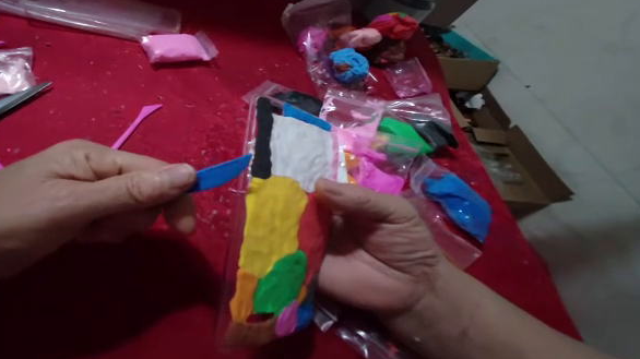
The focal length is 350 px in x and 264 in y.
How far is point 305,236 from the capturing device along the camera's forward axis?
197 mm

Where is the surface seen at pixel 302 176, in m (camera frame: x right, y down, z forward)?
(-0.010, -0.002, 0.199)

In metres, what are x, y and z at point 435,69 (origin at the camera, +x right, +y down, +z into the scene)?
(0.162, -0.208, 0.516)

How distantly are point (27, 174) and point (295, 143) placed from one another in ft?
0.431

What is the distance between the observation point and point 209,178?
0.155 metres

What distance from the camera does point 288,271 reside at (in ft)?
0.598

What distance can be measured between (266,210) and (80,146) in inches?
3.73

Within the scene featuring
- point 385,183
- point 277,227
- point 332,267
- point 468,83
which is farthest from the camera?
point 468,83

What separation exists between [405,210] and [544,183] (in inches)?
59.70

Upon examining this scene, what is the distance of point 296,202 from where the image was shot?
191 mm

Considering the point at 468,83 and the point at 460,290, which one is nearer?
the point at 460,290

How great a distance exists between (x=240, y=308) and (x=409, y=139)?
23.9 cm

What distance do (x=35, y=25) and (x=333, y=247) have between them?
37.6 cm

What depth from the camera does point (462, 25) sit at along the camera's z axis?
5.605ft

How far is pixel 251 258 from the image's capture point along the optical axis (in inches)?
6.33

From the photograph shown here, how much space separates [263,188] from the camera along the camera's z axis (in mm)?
170

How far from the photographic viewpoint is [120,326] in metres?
0.212

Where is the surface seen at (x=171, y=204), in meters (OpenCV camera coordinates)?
(-0.070, 0.018, 0.161)

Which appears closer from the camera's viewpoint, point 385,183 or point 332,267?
point 332,267

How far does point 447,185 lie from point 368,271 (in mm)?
153

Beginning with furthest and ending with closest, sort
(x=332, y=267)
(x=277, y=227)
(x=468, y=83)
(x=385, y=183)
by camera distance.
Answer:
(x=468, y=83) > (x=385, y=183) > (x=332, y=267) > (x=277, y=227)

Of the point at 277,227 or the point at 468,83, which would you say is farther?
the point at 468,83

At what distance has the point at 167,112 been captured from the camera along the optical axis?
0.896ft
